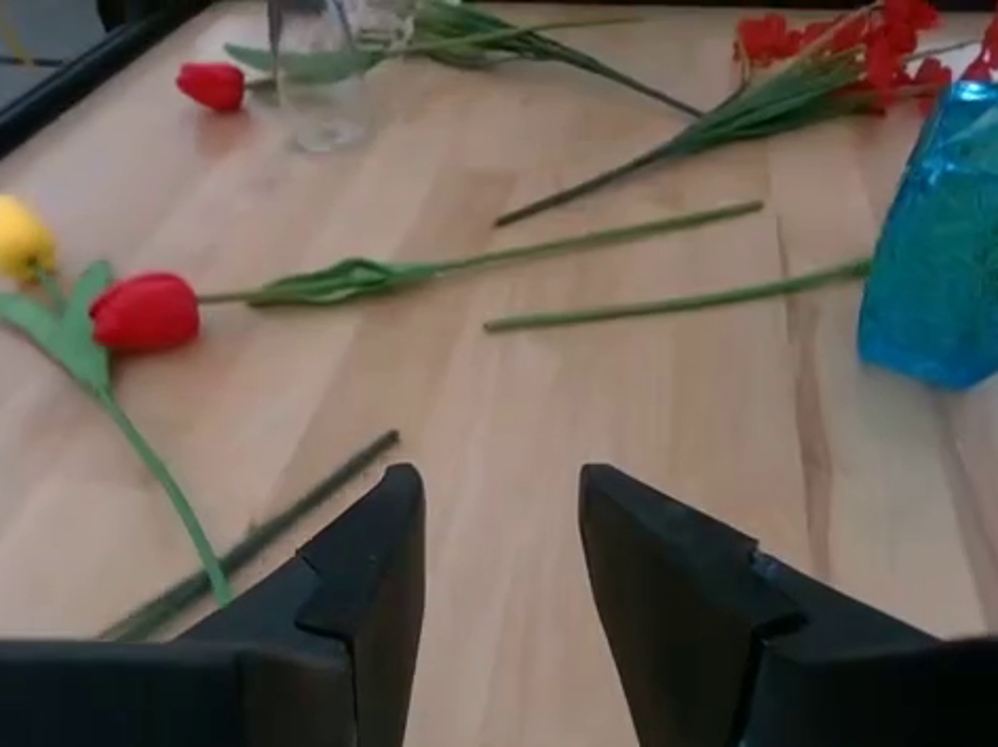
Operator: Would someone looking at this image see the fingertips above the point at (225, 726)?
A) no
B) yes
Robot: B
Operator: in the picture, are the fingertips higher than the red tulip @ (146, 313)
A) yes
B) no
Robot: B
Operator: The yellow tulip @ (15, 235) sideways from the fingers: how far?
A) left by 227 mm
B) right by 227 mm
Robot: A
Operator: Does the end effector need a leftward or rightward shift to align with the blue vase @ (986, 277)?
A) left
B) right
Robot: B
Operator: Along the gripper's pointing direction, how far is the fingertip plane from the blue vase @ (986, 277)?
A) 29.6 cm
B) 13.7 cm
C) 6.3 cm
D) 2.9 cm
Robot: B
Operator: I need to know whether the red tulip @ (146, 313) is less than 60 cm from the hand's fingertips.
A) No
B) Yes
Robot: B
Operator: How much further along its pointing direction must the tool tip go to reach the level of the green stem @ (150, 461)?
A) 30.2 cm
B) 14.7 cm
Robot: B
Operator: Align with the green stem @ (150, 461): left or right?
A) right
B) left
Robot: B
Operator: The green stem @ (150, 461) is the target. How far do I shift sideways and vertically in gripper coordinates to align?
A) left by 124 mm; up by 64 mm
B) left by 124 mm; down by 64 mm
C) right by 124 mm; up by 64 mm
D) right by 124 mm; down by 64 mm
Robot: B
